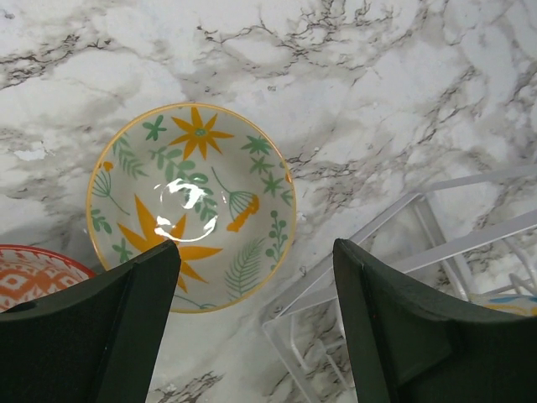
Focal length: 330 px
What lateral offset separates the floral bowl located at x=189, y=175 from the gripper's fingertips?
[1] 2.0 in left
[2] 2.0 in right
1

How far should the end effector advance along its axis to be level with the floral bowl located at x=189, y=175?
[1] 10.1 in
[2] 5.7 in
[3] 3.3 in
[4] 1.9 in
3

